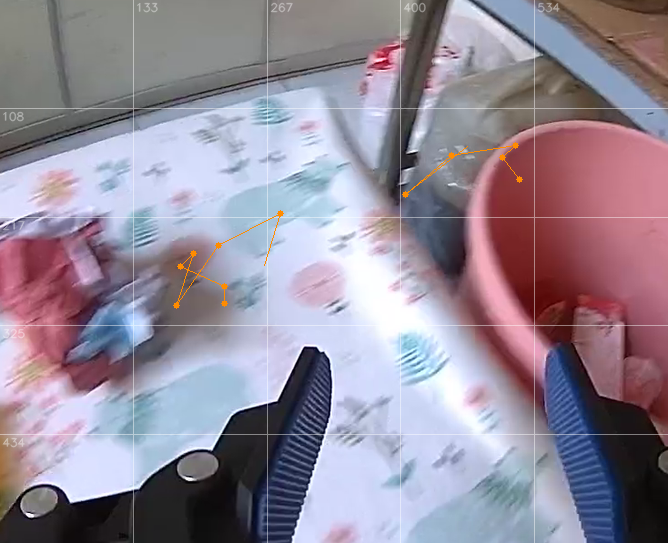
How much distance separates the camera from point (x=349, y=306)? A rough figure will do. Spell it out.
twenty-four centimetres
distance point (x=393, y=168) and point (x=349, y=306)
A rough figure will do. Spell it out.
fifty-one centimetres
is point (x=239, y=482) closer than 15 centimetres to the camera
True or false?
true
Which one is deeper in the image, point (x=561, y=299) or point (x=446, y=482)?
point (x=561, y=299)
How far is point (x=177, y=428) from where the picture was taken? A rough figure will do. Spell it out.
twenty centimetres
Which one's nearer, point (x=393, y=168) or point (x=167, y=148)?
point (x=167, y=148)
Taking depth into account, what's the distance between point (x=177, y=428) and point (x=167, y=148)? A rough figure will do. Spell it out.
fourteen centimetres
